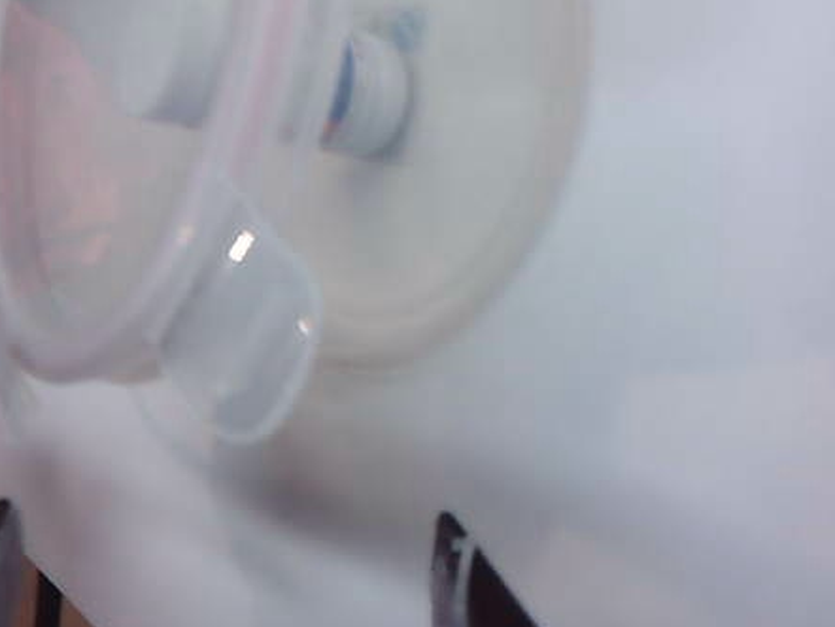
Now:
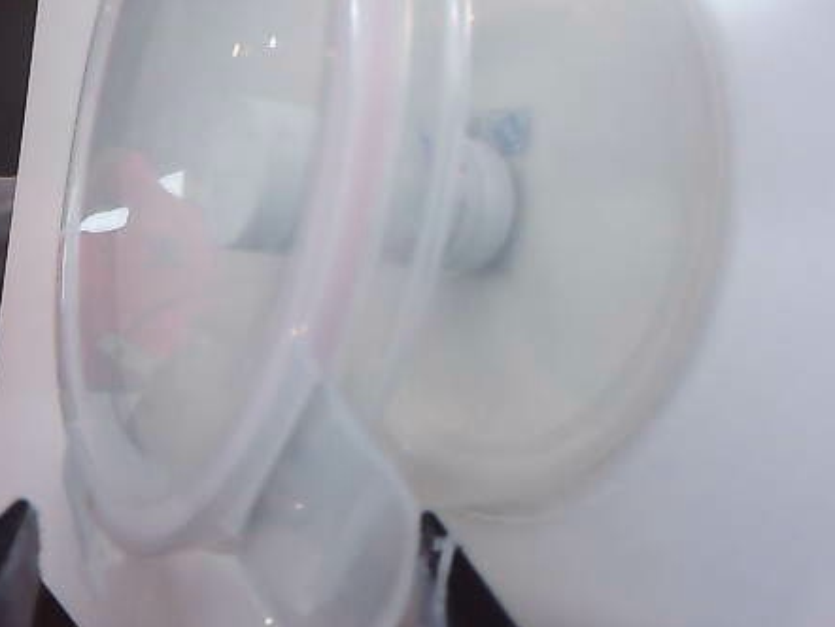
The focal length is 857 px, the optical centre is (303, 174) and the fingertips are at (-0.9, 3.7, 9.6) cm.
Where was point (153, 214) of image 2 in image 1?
[74, 81]
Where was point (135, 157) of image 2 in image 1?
[51, 31]
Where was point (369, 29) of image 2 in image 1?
out of view
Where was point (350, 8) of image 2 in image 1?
out of view
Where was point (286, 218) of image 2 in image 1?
[197, 90]
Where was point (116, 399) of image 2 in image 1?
[38, 260]
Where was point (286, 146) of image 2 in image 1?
[199, 21]
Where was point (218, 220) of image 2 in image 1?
[133, 89]
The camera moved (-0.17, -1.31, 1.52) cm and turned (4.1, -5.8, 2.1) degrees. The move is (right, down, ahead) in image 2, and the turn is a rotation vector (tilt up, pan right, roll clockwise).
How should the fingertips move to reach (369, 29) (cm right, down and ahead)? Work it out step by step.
Match in image 1: out of view, so can't triangulate
Estimated depth ≈ 11.3 cm
Right of the camera = (x − centre x) × depth / focal length = (369 − 303) × 11.3 / 857 = 0.9 cm
Down from the camera = (y − centre y) × depth / focal length = (29 − 174) × 11.3 / 857 = -1.9 cm
From the fingertips = (right, down, depth) − fingertips = (0.9, -1.9, 11.3) − (-0.9, 3.7, 9.6) = (1.8, -5.6, 1.7) cm
Is that point where the fingertips would close? no
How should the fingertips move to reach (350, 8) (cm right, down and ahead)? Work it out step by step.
Match in image 1: out of view, so can't triangulate
Estimated depth ≈ 11.4 cm
Right of the camera = (x − centre x) × depth / focal length = (350 − 303) × 11.4 / 857 = 0.6 cm
Down from the camera = (y − centre y) × depth / focal length = (8 − 174) × 11.4 / 857 = -2.2 cm
From the fingertips = (right, down, depth) − fingertips = (0.6, -2.2, 11.4) − (-0.9, 3.7, 9.6) = (1.5, -5.9, 1.8) cm
Is that point where the fingertips would close? no
